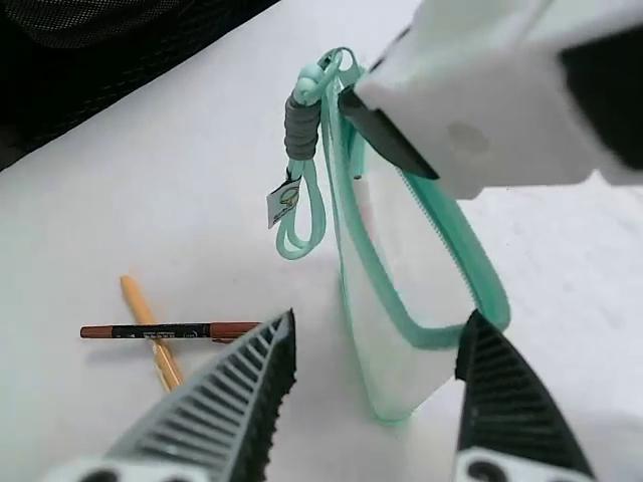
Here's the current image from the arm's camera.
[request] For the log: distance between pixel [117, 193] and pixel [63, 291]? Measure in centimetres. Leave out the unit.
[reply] 10
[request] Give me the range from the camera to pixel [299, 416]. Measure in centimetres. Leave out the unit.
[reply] 32
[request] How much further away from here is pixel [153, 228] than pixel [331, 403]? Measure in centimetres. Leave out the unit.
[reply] 8
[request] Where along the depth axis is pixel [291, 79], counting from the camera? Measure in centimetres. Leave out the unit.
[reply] 41
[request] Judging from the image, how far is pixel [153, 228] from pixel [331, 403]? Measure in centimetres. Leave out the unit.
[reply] 21
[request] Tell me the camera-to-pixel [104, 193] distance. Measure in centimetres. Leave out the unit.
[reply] 42
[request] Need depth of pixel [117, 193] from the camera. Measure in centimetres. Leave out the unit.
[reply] 42
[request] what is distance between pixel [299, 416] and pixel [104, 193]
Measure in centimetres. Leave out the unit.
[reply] 27
